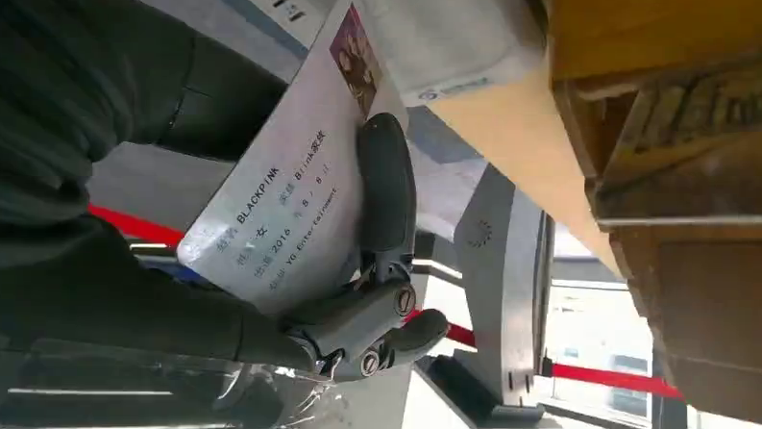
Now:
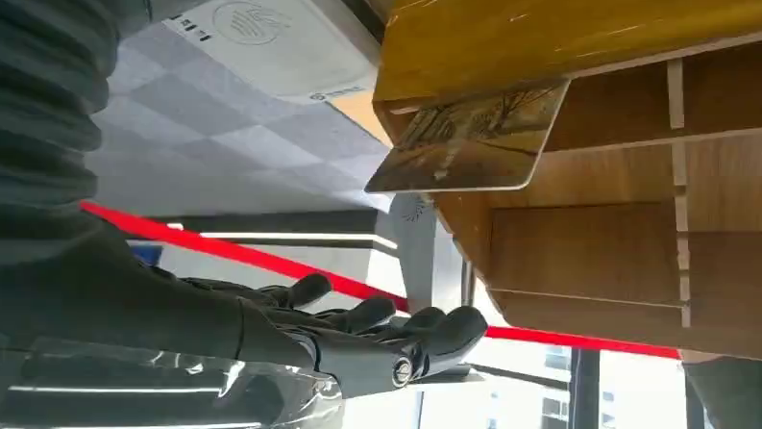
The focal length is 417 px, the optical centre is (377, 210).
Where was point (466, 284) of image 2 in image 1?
[537, 317]
